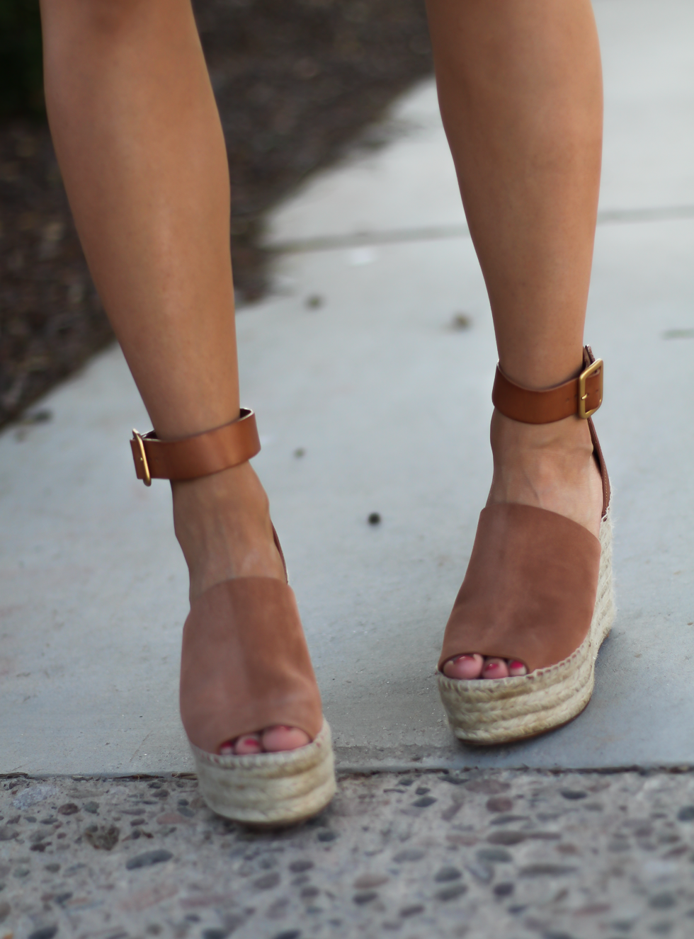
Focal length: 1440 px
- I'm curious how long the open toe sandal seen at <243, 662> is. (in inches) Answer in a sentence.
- Physically, the open toe sandal seen at <243, 662> is about 9.7 in in length.
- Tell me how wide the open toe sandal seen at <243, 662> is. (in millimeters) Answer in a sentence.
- The open toe sandal seen at <243, 662> is roughly 79 mm across.
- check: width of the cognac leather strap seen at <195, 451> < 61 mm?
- yes
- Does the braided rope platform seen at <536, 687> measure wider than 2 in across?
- yes
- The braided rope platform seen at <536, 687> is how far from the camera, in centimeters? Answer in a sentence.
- Along the camera's viewing axis, the braided rope platform seen at <536, 687> is 90.9 cm out.
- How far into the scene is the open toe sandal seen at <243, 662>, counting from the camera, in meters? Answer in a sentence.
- The camera is separated from the open toe sandal seen at <243, 662> by 0.900 m.
